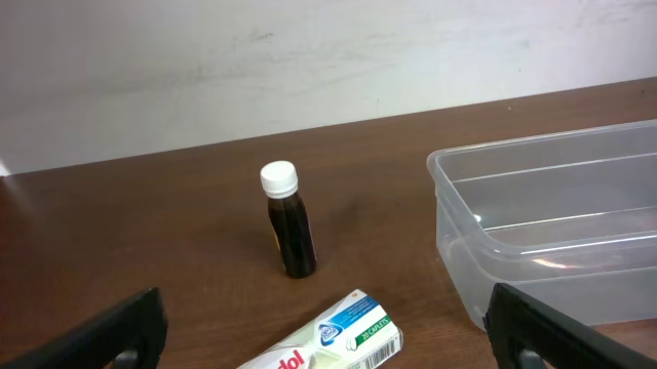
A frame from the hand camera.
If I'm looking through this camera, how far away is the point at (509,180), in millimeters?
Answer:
311 millimeters
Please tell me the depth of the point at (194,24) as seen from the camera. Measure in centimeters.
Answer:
52.2 centimeters
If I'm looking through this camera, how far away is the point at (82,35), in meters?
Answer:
0.516 meters
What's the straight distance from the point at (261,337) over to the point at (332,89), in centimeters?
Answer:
44.4 centimeters
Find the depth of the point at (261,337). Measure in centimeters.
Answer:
27.5 centimeters
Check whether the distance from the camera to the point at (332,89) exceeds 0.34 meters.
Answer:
yes
